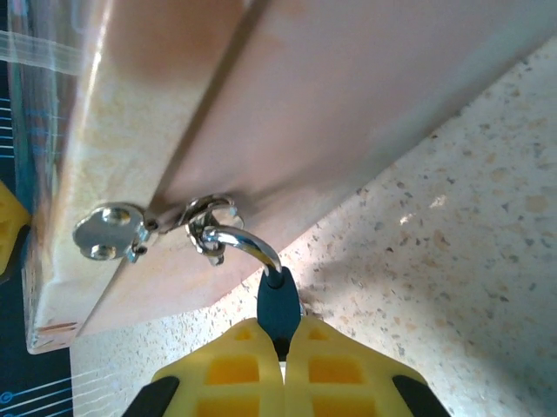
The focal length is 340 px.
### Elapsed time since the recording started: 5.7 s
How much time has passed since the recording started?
5.7 seconds

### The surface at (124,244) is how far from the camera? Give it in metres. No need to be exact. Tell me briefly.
0.07 m or so.

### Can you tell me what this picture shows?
A gripper with yellow fingers is at a small padlock hooked through the metal latch of a pale box, which rests on a speckled surface.

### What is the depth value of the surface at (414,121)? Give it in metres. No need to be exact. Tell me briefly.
0.08 m or so.

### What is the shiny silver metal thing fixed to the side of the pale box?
It is a metal hasp latch.

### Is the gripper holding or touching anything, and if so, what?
Yes, its yellow fingers appear to be gripping a small dark teal padlock.

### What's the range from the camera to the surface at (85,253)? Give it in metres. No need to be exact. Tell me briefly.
Maybe 0.07 m.

